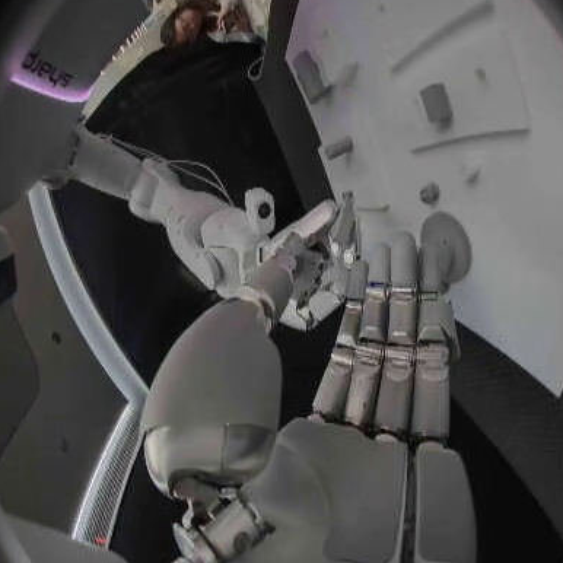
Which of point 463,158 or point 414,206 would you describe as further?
point 414,206

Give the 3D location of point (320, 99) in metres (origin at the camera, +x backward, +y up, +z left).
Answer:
(-0.269, 0.237, -0.055)

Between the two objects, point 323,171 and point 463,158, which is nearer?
point 463,158

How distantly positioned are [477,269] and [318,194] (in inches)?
16.59

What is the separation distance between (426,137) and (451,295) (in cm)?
14.1

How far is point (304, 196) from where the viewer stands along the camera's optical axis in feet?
2.092

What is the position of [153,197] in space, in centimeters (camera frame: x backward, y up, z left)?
(-37.8, 15.2, 28.2)

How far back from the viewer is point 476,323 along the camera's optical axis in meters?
0.141

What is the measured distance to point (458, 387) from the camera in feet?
0.643

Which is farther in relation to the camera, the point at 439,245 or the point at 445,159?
the point at 439,245

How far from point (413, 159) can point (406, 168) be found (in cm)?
1.5

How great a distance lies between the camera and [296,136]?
1.513 ft

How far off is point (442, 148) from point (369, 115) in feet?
0.326

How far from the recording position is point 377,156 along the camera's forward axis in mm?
207

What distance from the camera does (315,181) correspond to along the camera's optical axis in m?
0.483

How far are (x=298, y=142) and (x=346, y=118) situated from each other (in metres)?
0.262

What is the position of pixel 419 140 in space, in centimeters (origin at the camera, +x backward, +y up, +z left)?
(-13.5, 10.6, -12.0)

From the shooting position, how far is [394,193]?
208mm

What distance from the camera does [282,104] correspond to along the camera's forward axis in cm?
44.2

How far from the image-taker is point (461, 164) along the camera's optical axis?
0.107m

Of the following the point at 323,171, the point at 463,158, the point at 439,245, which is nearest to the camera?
the point at 463,158

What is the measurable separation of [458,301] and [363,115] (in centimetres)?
20.5

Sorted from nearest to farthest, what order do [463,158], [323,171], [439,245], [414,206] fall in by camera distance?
[463,158] < [439,245] < [414,206] < [323,171]
